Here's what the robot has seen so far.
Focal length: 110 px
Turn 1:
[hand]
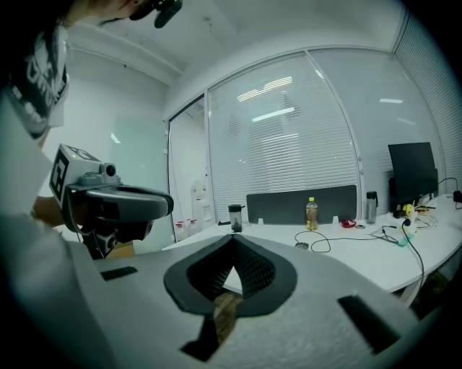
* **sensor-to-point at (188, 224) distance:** 74 inches
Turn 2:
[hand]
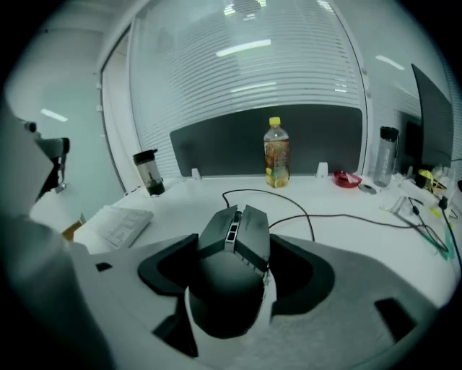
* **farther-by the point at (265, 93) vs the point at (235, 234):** 9 inches
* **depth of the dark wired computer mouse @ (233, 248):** 4 inches
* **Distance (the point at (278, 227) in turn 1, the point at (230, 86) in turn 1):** 59 inches
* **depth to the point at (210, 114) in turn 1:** 45 inches
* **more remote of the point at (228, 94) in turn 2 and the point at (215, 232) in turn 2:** the point at (228, 94) in turn 2
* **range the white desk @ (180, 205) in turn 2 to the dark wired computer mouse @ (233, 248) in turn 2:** 11 inches
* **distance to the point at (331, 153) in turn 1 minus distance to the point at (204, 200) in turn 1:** -69 inches
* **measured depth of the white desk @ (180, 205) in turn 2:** 13 inches
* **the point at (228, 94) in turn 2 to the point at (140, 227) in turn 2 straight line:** 21 inches
